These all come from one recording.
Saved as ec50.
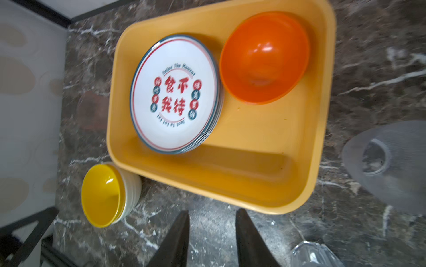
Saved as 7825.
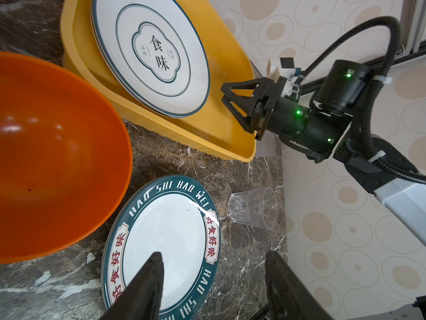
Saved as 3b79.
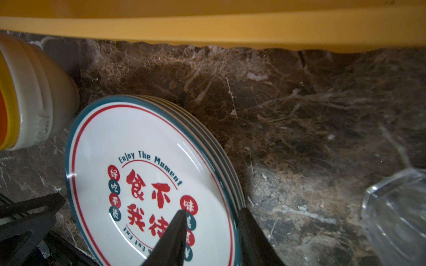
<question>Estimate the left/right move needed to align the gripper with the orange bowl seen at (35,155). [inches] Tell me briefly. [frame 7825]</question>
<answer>5.5 inches left or so.</answer>
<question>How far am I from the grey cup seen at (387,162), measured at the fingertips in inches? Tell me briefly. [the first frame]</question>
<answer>That's about 6.5 inches.</answer>
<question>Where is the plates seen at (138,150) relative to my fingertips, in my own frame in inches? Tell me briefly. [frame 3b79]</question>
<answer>You'd move 2.7 inches left, 0.5 inches up and 2.2 inches forward.</answer>
